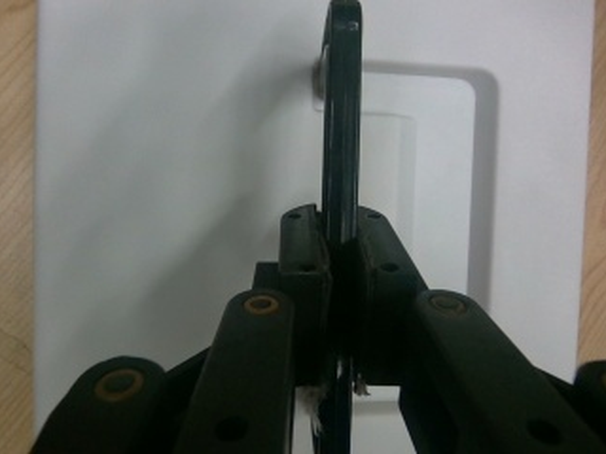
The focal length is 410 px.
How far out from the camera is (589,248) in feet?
0.55

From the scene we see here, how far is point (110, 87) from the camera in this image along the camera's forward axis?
0.476 ft

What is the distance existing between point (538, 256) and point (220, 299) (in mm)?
125

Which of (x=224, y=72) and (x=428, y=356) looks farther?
(x=224, y=72)

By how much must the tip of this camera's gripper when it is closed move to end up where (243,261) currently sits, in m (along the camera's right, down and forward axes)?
(-0.029, 0.005, 0.038)

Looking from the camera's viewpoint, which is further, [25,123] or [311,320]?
[25,123]

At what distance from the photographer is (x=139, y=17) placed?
5.73 inches

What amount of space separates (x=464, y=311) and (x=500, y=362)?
1.3 centimetres

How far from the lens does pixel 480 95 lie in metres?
0.16

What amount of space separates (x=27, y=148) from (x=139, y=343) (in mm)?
81

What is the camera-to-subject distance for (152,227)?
5.84 inches

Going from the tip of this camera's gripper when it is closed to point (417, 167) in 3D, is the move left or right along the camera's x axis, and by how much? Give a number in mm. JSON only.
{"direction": "right", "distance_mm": 37}

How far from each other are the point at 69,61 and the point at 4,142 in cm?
3.7

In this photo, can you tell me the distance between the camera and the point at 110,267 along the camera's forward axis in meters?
0.15

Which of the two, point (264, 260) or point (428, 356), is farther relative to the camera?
point (264, 260)

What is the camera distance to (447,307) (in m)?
0.07

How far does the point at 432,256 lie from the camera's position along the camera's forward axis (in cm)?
16.0

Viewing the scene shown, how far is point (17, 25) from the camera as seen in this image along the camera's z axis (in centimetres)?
14.1

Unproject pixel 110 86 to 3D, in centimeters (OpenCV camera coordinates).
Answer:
(-6.9, -5.1, 14.5)

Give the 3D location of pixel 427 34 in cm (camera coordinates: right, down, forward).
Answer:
(4.7, -7.3, 15.7)

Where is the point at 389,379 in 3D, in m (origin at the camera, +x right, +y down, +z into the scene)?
(0.017, 0.030, 0.081)

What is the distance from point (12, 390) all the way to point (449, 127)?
0.622ft

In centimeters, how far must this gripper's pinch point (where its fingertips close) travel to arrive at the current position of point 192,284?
6.1

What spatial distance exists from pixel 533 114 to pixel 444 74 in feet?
0.13

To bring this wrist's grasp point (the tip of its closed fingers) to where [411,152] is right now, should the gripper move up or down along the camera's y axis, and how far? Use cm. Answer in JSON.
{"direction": "up", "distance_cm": 3.6}
